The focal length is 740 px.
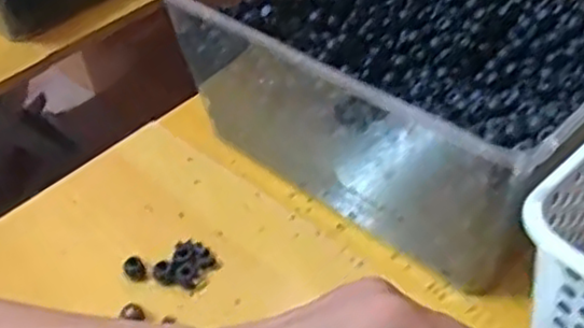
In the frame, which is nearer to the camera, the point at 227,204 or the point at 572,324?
the point at 572,324

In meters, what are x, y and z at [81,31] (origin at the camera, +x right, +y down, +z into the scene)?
(-0.213, -0.134, 0.728)

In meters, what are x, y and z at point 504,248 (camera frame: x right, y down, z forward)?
(0.125, 0.049, 0.448)

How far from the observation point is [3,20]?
765mm

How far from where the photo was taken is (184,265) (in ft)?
1.62

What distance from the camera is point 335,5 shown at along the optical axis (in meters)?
0.61

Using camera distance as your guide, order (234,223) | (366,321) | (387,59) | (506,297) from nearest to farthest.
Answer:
1. (366,321)
2. (506,297)
3. (234,223)
4. (387,59)

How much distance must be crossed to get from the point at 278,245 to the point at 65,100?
1.04 metres

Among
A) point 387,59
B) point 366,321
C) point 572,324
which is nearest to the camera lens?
point 366,321

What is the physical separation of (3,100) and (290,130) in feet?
2.00

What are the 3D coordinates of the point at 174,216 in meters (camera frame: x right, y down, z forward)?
(-0.086, 0.038, 0.540)

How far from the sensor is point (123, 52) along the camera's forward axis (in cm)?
165.1

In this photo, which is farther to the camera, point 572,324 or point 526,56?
point 526,56

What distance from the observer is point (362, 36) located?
611mm

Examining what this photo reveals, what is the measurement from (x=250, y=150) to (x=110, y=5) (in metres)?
0.29

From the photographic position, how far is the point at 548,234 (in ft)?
1.21

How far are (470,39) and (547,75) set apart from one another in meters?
0.08

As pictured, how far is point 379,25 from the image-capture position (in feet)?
2.02

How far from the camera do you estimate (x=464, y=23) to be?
2.007 ft

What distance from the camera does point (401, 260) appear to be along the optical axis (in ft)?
1.63

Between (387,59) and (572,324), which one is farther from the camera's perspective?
(387,59)

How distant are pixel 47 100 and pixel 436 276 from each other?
1.10m

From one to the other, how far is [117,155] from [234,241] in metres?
0.13
